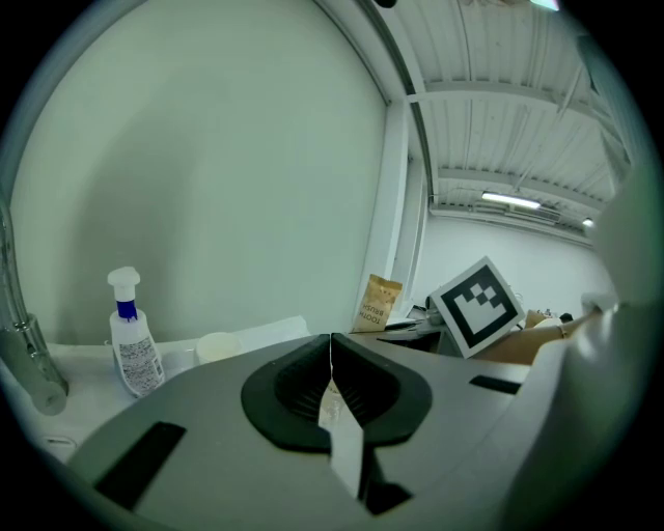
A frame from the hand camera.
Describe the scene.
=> A gripper with black fingers holds a thin, pale item near a white counter with a metal faucet. A white pump bottle, a pale round object and a tan packet sit beyond it, with a black-and-white square marker to the right. Behind them are a plain pale wall and a high white ceiling with lights.
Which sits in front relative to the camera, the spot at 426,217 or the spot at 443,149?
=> The spot at 443,149.
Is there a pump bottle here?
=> Yes, on the left.
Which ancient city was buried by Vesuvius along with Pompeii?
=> Herculaneum was also buried by the eruption of Vesuvius in AD 79.
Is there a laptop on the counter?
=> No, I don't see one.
